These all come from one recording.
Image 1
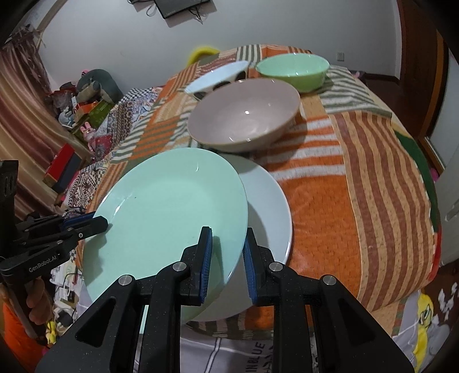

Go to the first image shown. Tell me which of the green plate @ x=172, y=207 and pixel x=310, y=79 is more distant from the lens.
pixel x=310, y=79
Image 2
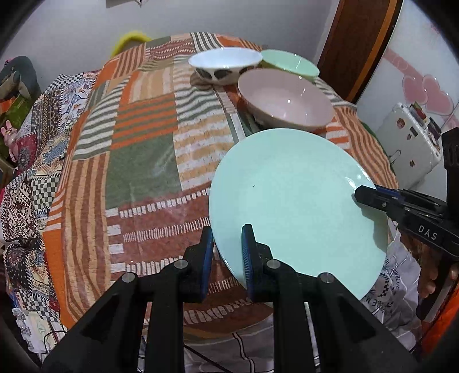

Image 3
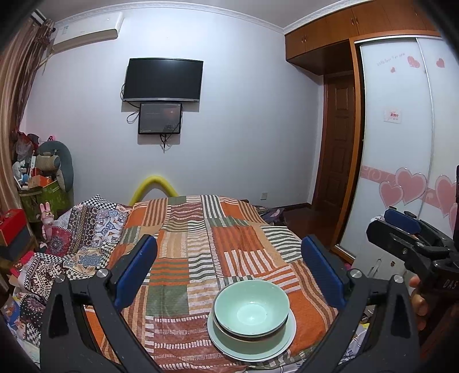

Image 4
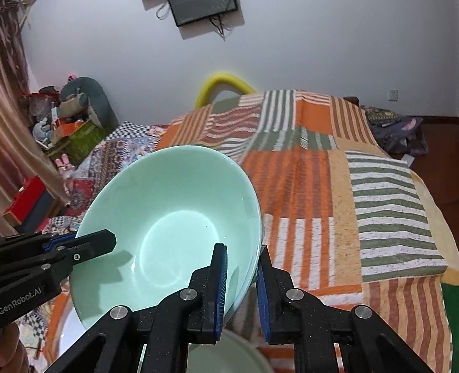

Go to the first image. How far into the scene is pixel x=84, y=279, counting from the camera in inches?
4.8 inches
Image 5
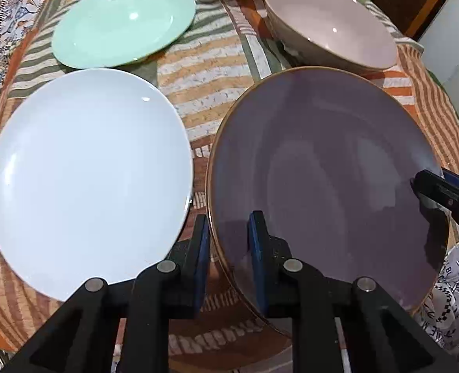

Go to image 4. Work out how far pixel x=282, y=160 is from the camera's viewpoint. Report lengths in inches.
15.8 inches
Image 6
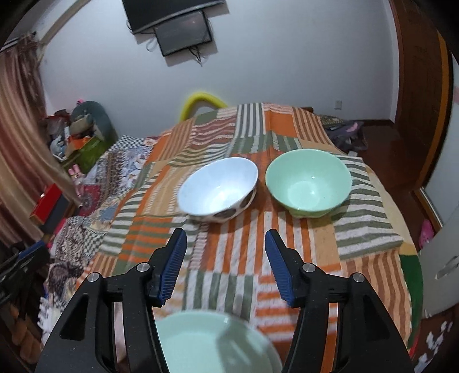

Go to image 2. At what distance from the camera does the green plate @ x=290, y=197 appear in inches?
5.9 inches
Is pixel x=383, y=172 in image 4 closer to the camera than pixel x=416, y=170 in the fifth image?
nope
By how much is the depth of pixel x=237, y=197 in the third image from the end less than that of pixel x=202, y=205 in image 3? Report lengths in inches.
32.1 inches
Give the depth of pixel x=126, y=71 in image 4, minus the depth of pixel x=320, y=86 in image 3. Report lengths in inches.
-25.8 inches
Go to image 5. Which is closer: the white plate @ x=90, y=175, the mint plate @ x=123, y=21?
the white plate
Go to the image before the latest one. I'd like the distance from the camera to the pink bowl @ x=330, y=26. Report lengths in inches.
8.8 inches
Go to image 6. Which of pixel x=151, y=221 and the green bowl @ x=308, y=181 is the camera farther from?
pixel x=151, y=221
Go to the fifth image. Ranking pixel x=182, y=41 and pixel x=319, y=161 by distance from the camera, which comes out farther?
pixel x=182, y=41
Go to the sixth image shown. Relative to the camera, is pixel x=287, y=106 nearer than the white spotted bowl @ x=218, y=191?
nope
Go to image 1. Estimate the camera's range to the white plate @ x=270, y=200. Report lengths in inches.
6.9 inches
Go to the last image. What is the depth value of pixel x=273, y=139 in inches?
17.8 inches
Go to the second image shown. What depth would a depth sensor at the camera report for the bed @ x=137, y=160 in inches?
8.8 inches
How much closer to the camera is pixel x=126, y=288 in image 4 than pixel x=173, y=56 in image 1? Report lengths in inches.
40.8 inches
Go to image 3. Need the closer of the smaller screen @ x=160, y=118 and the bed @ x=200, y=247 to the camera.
the bed
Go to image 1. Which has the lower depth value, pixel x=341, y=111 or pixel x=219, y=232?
pixel x=219, y=232
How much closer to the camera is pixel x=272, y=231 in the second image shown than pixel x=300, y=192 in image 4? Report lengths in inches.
8.3 inches
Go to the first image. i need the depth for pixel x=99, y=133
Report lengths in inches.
33.1 inches
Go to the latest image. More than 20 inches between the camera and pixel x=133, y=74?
yep
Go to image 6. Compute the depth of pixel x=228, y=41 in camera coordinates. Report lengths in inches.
39.2 inches
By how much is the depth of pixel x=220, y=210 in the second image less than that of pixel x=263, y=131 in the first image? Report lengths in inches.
4.5 inches
